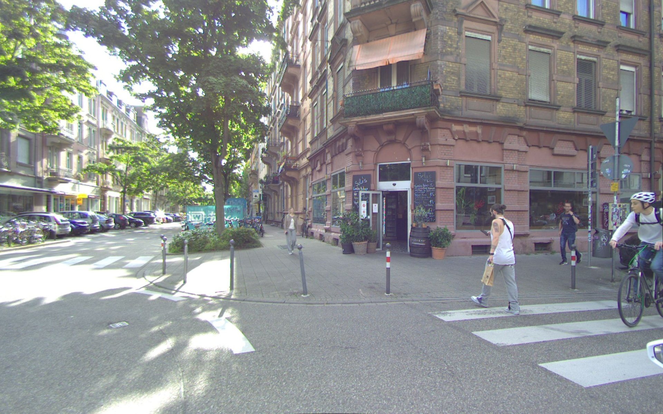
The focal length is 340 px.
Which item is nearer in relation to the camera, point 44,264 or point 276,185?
point 44,264

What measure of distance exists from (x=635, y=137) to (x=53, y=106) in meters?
24.6

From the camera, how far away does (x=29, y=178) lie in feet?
89.7

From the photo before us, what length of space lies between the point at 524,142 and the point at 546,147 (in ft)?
3.78

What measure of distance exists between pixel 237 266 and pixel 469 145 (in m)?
8.52

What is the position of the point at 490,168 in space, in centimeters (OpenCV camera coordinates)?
(574, -145, 1249)

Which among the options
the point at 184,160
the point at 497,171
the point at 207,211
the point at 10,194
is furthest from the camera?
the point at 184,160

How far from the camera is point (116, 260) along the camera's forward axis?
446 inches

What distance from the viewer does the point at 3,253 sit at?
12.6 metres

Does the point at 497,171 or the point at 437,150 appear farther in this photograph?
the point at 497,171

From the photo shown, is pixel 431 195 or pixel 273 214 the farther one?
pixel 273 214

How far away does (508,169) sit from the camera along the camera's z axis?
1214cm

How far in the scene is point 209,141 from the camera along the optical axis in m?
14.8

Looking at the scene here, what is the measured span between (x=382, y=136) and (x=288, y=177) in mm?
13984

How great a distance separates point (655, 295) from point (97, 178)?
163ft

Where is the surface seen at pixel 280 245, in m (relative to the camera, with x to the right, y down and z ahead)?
(-2.23, 1.45, 14.23)

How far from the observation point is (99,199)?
140 feet

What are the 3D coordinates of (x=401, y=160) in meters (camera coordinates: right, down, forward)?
(2.39, -1.68, 12.00)

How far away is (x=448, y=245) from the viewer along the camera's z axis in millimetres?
11261

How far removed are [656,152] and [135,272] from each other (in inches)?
797

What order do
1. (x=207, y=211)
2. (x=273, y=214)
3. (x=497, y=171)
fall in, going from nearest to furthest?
(x=497, y=171) → (x=207, y=211) → (x=273, y=214)

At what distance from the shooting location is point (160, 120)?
605 inches

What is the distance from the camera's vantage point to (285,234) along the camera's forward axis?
11988mm
